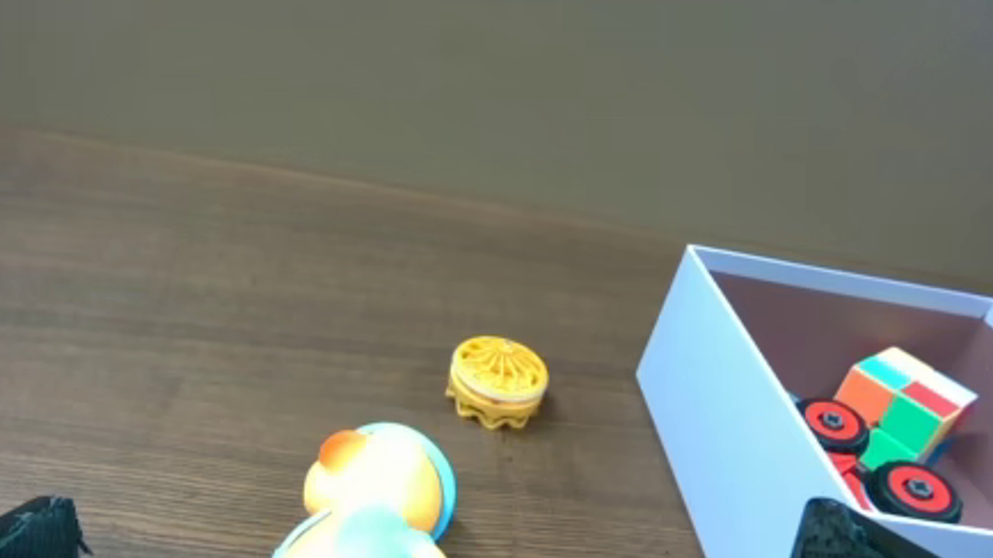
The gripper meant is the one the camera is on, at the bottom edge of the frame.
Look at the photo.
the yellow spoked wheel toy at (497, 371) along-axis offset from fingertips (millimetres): 252
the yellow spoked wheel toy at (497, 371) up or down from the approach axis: down
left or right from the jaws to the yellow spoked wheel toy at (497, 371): right
